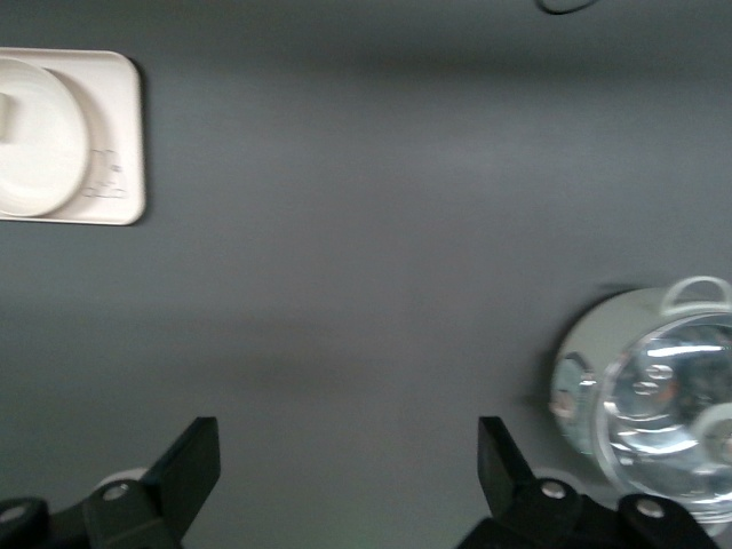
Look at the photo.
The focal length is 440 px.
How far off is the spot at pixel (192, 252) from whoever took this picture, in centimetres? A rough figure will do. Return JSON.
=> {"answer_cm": 61}
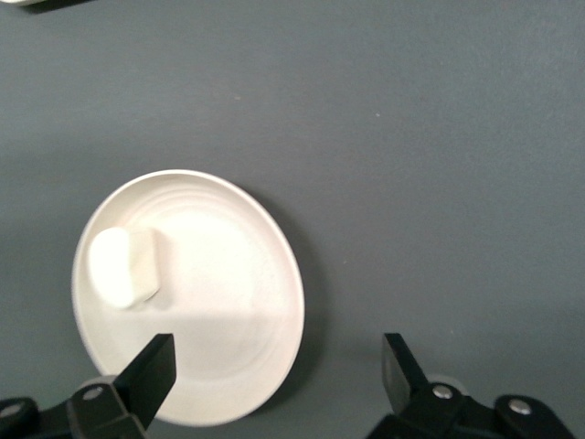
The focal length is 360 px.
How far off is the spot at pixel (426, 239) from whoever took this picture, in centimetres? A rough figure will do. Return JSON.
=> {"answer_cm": 25}
